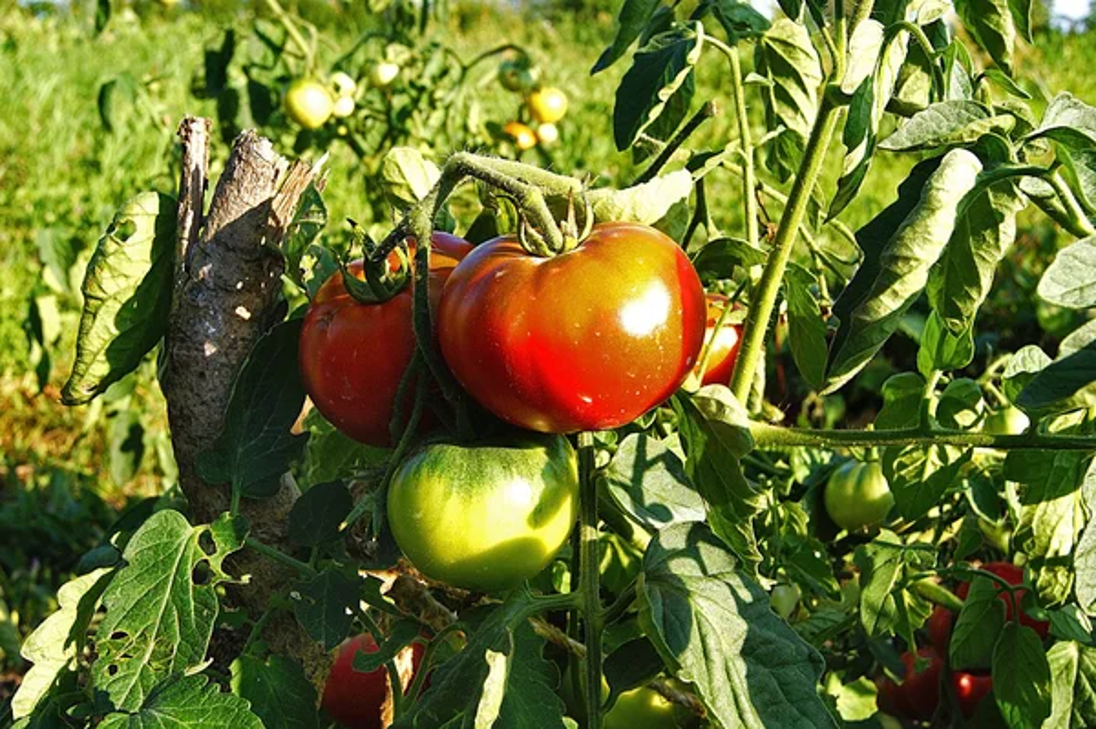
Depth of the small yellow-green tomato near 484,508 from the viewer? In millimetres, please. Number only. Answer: 664
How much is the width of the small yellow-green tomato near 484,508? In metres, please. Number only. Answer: 0.063
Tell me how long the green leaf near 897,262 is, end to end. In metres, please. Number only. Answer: 0.081
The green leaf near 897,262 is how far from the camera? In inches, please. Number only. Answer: 23.1
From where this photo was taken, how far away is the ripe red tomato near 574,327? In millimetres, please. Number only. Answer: 649
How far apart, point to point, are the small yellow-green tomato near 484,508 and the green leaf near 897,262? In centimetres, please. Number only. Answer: 16.4
